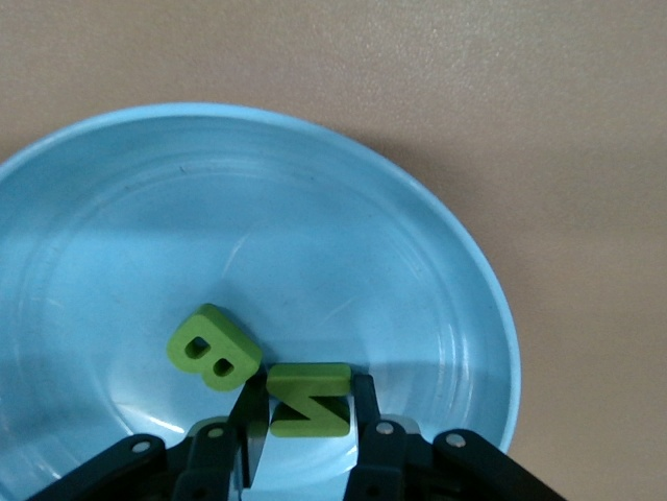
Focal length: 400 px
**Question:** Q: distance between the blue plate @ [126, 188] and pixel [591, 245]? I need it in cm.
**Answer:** Approx. 16.0 cm.

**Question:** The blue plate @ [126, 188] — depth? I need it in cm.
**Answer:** Approx. 13.2 cm.

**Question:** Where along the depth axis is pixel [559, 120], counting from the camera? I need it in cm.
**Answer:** Approx. 12.7 cm.

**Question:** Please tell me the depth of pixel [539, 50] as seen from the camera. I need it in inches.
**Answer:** Approx. 4.7 in.

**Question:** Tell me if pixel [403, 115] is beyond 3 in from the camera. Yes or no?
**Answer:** Yes.

